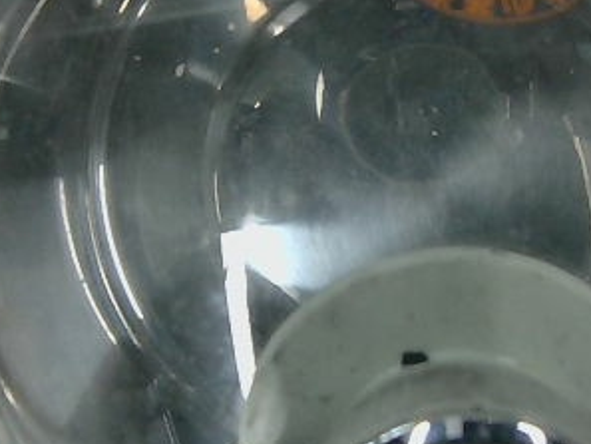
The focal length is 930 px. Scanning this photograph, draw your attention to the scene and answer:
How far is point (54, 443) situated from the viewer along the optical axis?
226 mm

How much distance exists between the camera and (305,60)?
25.4 cm

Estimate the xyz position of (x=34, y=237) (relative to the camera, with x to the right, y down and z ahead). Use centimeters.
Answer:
(-6.3, 0.4, 23.3)

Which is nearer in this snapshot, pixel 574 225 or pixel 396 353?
pixel 396 353

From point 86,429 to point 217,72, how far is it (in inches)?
3.81

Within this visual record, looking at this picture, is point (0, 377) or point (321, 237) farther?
point (321, 237)

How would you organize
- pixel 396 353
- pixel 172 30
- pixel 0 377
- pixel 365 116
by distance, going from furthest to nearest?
pixel 365 116, pixel 172 30, pixel 0 377, pixel 396 353

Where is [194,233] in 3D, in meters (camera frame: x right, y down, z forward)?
(-0.028, 0.003, 0.263)

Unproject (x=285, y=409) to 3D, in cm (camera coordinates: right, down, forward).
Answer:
(-0.1, 3.1, 15.4)

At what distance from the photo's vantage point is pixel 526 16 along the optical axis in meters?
0.24

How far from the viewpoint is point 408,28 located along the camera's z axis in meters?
0.25

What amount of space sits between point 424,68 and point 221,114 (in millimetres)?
57

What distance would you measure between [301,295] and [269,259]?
0.047 feet

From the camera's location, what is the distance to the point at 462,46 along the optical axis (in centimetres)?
24.9

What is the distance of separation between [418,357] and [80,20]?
11.7cm

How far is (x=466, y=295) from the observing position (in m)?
0.15

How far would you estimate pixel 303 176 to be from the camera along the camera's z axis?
0.867 ft

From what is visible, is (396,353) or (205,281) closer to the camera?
(396,353)

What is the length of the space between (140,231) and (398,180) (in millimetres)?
73

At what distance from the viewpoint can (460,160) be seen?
0.26 meters

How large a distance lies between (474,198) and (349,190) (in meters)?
0.04

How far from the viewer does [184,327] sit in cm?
26.5

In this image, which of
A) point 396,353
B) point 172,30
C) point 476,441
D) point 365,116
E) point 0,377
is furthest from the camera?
point 365,116
